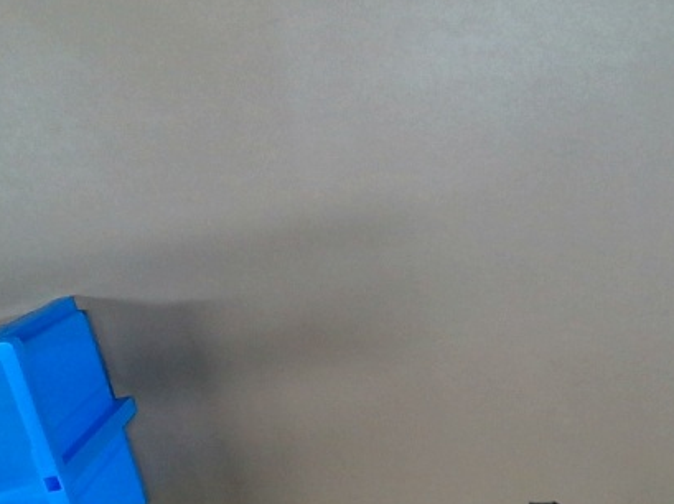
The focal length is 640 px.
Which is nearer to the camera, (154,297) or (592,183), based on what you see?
(592,183)

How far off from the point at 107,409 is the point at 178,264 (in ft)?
0.547

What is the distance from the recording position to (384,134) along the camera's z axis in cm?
58.4

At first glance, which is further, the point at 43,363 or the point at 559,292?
the point at 559,292

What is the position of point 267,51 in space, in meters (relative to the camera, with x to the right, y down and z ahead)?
(-0.060, -0.177, 0.580)

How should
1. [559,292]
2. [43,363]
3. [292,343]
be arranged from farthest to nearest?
[292,343] > [559,292] > [43,363]

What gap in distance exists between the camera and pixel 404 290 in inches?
24.16

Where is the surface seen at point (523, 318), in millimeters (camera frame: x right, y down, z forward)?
(181, 65, 607)

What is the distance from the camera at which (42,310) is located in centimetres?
62.7

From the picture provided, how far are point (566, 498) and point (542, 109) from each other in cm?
39.9

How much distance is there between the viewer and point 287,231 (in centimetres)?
61.3

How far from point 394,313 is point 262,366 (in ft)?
0.474

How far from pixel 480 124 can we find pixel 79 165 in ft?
1.230

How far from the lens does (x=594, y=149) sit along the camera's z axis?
0.567 metres

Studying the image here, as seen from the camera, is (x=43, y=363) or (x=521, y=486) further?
(x=521, y=486)

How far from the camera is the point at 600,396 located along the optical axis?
0.615 m

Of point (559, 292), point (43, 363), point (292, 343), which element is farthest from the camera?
point (292, 343)

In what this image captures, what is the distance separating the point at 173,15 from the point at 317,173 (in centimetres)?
18.6

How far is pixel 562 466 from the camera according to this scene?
63.5 cm

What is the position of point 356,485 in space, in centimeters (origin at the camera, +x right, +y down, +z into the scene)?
(2.1, 24.8, 66.5)

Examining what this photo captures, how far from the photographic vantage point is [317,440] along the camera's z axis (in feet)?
2.159

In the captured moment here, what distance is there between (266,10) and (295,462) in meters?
0.442

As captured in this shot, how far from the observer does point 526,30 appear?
0.552 m
